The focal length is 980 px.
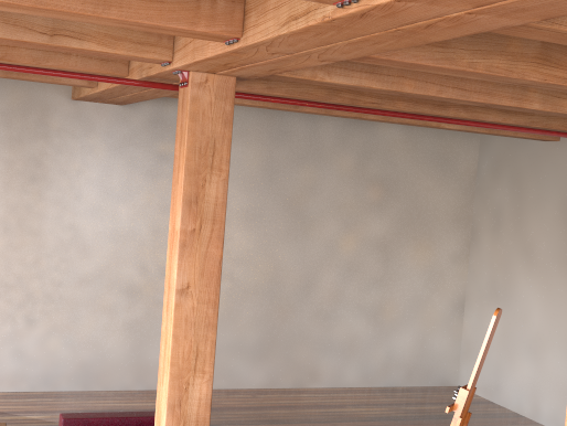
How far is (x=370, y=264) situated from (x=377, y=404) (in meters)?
1.75

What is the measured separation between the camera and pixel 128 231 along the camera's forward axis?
10810 millimetres

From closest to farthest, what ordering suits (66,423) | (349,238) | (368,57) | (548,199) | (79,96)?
(368,57) → (66,423) → (79,96) → (548,199) → (349,238)

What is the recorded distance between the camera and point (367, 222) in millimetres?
11728

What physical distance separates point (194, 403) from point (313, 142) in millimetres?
5606

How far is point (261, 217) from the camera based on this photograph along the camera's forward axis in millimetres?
11294

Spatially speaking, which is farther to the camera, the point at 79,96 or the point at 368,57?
the point at 79,96

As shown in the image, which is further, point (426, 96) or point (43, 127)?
point (43, 127)

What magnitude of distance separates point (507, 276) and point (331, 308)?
2.13m

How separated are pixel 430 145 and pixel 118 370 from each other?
454 centimetres

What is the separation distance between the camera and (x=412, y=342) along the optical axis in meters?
12.0

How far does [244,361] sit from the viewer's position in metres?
11.3

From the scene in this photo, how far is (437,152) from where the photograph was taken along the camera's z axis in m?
12.0

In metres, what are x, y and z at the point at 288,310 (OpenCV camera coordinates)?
(0.06, 1.14, 11.47)

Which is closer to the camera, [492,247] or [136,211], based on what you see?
[136,211]

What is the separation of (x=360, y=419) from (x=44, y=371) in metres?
3.37

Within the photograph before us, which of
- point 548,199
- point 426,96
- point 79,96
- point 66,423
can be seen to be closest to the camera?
point 426,96

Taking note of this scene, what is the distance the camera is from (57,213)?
416 inches

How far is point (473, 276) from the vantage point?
39.6 feet

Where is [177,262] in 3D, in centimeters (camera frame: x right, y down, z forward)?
(-66, 31, 621)

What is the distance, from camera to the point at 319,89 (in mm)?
8002

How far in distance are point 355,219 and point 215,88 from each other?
5668 mm

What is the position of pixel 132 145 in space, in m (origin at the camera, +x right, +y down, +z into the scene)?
(-1.60, -0.73, 10.77)
